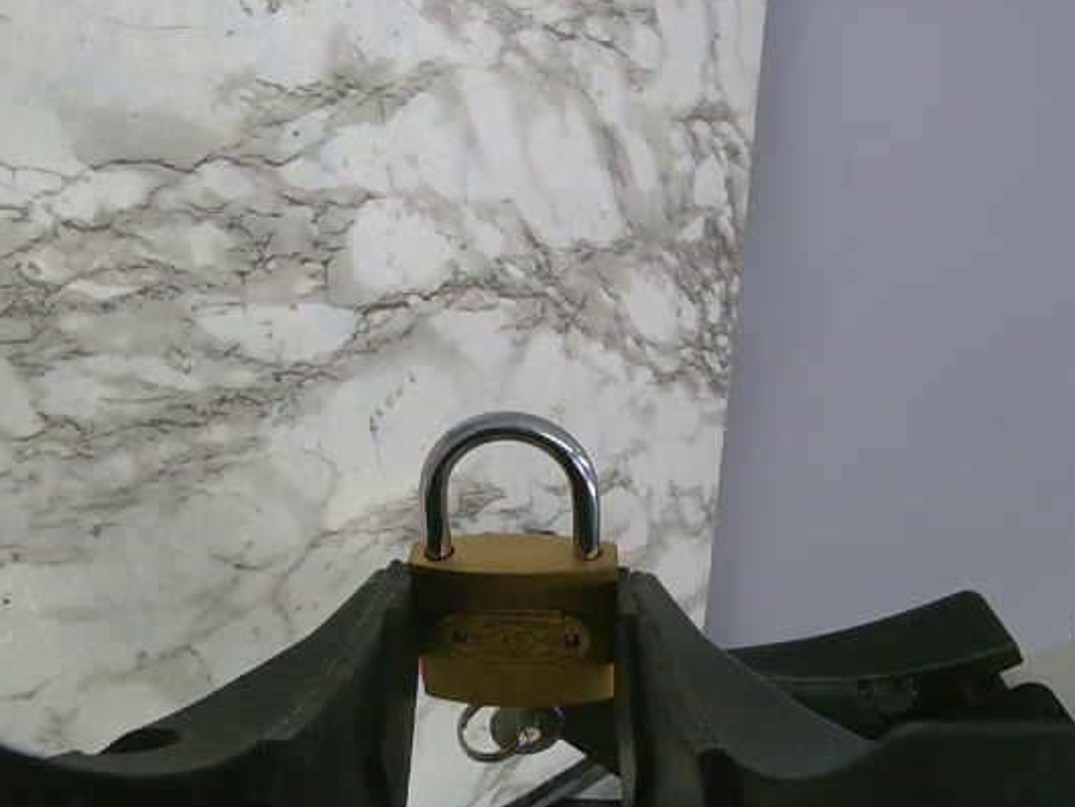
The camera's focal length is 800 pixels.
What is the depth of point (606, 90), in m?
0.494
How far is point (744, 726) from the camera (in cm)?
7.7
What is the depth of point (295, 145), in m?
0.328
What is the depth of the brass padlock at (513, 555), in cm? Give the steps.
Actual size ≈ 5.3 cm
Endpoints: (513, 413), (513, 706)
Size in pixels = 706 - 413 = 293 px
Distance from the camera = focal length · actual size / size in pixels = 800 · 5.3 / 293 = 14.5 cm
